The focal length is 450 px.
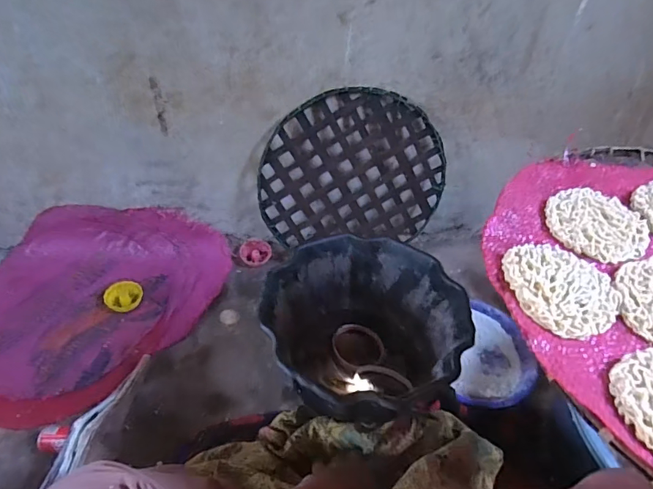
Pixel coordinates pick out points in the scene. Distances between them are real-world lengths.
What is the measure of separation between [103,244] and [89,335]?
202 mm

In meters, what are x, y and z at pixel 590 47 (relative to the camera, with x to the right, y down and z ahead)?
(0.453, -0.339, 0.766)

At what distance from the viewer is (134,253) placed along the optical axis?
0.894m

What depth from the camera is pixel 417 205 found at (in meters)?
0.913

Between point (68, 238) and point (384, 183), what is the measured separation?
2.038ft

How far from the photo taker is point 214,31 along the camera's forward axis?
0.668m

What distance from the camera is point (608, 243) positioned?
330mm

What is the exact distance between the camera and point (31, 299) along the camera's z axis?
0.804 metres

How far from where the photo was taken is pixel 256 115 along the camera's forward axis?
30.04 inches

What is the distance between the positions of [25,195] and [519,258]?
0.846 meters

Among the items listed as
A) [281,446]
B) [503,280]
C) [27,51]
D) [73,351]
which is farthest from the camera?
[73,351]

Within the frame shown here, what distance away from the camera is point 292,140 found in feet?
2.591

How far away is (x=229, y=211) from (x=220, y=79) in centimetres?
26.4

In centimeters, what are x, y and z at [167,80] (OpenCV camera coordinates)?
(-25.1, -25.9, 70.3)

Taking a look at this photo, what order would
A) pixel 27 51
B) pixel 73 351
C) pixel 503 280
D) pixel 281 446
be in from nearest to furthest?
pixel 503 280 < pixel 281 446 < pixel 27 51 < pixel 73 351

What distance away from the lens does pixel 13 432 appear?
2.094 feet

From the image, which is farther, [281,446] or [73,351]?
[73,351]

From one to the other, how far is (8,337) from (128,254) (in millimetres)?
241

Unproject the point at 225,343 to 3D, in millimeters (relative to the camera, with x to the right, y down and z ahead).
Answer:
(-178, 174, 784)

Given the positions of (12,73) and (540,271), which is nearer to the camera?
(540,271)

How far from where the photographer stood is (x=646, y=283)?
1.024 feet

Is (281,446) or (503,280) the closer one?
(503,280)

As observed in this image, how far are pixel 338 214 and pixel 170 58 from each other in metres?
0.398
